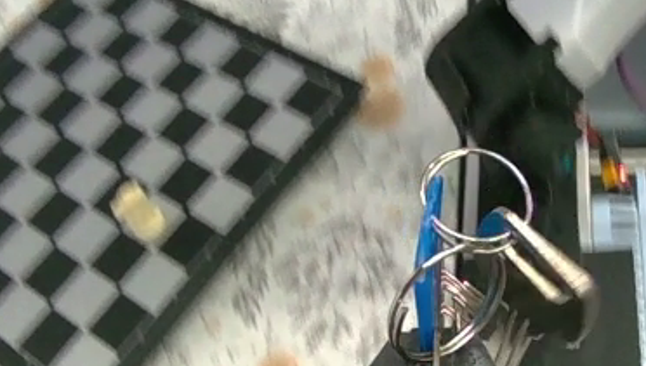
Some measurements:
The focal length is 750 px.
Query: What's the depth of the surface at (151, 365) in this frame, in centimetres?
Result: 53.2 cm from the camera.
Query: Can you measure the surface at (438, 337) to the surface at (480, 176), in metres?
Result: The distance is about 0.419 m.
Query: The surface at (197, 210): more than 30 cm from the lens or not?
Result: yes
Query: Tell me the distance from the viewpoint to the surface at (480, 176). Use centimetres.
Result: The depth is 52.8 cm.
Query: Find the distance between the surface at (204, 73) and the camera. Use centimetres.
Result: About 63.5 cm.
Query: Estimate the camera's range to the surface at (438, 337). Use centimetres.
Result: Approximately 12.1 cm.
